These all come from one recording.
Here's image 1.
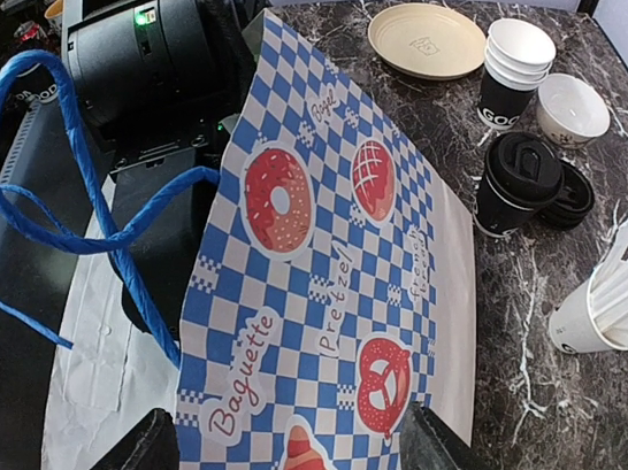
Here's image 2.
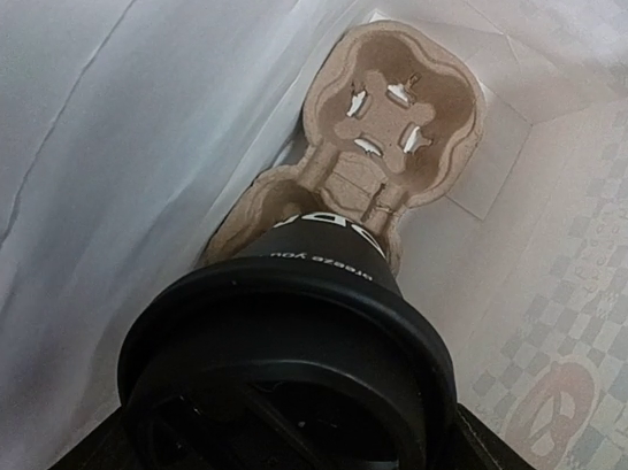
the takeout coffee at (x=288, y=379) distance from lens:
63 millimetres
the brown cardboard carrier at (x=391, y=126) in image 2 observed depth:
257 millimetres
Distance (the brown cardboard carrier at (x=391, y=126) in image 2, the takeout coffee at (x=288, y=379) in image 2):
224 millimetres
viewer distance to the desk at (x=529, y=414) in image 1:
359 millimetres
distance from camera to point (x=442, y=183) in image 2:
243 millimetres
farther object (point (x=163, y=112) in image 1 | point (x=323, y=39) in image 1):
point (x=323, y=39) in image 1
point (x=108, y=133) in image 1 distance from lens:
167 millimetres
